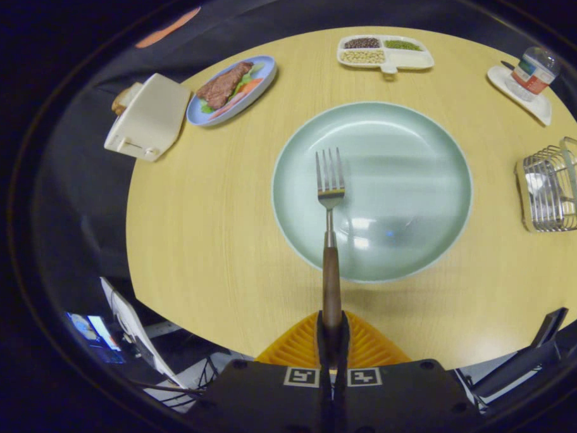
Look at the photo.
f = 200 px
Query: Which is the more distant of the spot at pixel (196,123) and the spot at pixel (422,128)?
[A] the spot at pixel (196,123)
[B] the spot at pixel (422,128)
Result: [A]
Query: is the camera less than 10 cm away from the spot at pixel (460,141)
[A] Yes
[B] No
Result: [B]
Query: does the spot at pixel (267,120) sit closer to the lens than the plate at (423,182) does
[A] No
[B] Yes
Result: [A]
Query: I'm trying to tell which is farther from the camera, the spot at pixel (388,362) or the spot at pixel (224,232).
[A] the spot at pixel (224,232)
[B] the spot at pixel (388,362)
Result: [A]
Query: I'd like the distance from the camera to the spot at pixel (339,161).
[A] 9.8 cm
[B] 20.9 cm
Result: [B]
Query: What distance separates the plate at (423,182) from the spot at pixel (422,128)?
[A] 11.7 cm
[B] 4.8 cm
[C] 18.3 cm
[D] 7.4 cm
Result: [D]
